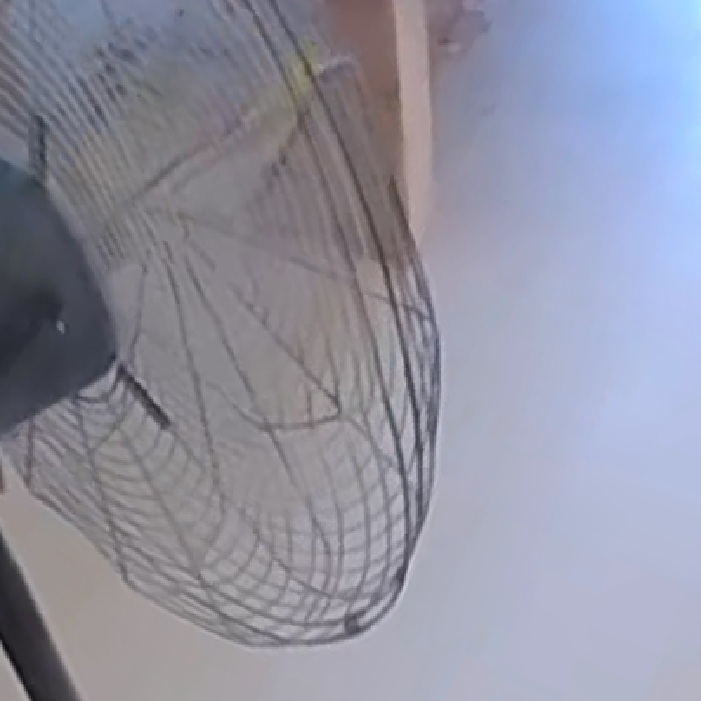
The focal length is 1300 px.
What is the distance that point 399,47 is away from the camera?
2014 mm

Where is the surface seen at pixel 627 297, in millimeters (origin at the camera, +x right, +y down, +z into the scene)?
(485, -92, 2336)

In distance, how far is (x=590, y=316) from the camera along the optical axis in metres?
2.29

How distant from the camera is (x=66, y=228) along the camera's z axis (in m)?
0.70

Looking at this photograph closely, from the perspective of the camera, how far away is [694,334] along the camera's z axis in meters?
2.25

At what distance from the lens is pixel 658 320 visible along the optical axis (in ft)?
7.50

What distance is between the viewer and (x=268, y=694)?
62.28 inches

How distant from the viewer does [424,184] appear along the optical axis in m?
2.20

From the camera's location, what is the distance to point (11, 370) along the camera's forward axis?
0.68 meters

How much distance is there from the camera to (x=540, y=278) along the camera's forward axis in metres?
2.40

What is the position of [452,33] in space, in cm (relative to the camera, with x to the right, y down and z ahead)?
(21.0, -66.0, 276.2)

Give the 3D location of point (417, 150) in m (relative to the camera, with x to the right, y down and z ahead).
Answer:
(0.107, -0.323, 2.127)
